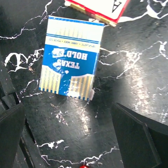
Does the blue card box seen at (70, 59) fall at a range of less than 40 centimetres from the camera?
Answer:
Yes
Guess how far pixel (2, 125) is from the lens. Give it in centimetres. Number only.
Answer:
9.3
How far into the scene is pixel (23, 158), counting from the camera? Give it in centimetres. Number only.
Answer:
23.3
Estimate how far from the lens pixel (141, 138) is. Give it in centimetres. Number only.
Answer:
8.9
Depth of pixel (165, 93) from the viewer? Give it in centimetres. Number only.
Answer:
19.5
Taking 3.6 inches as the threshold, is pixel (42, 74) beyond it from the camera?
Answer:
Yes
